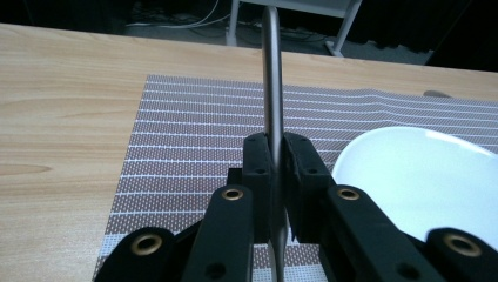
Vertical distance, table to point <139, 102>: 0mm.
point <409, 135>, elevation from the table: 17mm.
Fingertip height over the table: 61mm.
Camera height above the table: 145mm.
